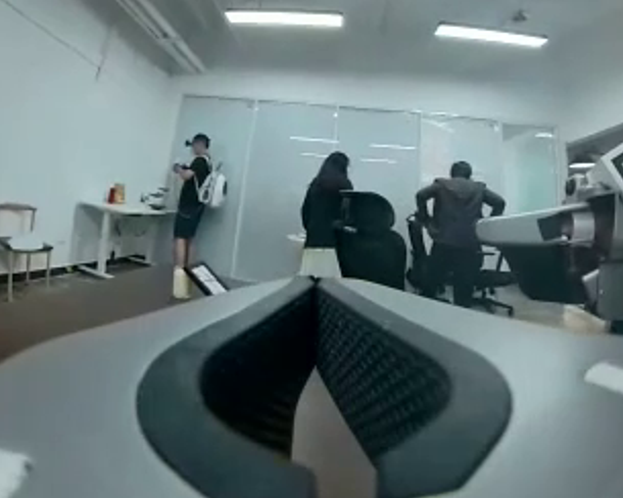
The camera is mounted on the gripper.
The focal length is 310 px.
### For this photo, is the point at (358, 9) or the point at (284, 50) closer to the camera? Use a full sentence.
Comparing the point at (358, 9) with the point at (284, 50), the nearer to the camera is the point at (358, 9).

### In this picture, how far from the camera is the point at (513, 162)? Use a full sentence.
The camera sees the point at (513, 162) at a depth of 3.55 metres.

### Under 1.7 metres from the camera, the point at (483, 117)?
no

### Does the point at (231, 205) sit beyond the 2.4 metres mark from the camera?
yes

